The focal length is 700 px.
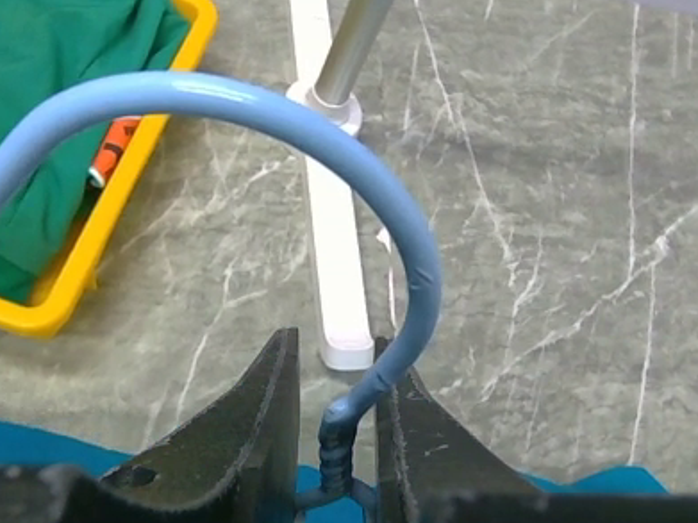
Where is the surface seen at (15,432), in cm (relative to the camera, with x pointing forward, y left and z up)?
(35.9, 17.0, -8.7)

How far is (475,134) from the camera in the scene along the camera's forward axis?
0.55 metres

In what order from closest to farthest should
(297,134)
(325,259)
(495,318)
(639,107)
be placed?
(297,134)
(325,259)
(495,318)
(639,107)

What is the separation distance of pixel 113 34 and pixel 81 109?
364 mm

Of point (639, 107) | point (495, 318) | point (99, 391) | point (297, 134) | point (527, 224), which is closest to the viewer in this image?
point (297, 134)

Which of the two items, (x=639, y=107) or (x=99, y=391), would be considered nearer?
(x=99, y=391)

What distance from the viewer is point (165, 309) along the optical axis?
16.87 inches

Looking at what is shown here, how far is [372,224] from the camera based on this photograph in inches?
19.36

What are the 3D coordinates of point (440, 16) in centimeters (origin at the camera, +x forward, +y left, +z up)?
(59.7, -7.8, 20.9)

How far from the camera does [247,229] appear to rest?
18.31 inches

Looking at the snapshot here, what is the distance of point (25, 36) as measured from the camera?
40.6 centimetres

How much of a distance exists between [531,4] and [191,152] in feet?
1.16

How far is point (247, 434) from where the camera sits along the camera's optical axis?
9.1cm

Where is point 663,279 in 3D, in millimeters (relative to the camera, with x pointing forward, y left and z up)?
(536, -246, -14)

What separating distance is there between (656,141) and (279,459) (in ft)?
1.96

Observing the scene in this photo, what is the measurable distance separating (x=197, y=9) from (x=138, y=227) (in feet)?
0.48

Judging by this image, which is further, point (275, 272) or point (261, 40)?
point (261, 40)

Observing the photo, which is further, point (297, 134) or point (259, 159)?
point (259, 159)

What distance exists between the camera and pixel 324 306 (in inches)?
17.04

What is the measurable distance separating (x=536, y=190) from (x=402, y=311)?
16.0 cm

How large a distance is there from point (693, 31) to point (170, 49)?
1.721 feet

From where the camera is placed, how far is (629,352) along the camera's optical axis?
0.50 metres

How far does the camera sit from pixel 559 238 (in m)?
0.53
